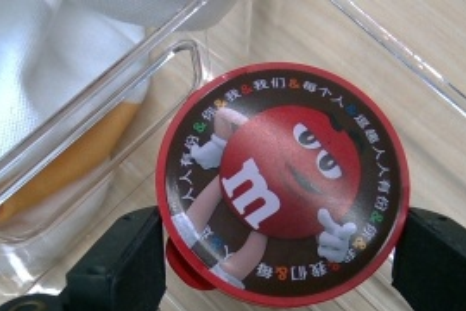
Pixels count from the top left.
Determine the physical width of the round red candy tin at <282, 170>.
53 millimeters
Please report the distance between the lens and the round red candy tin at <282, 170>.
79 millimeters
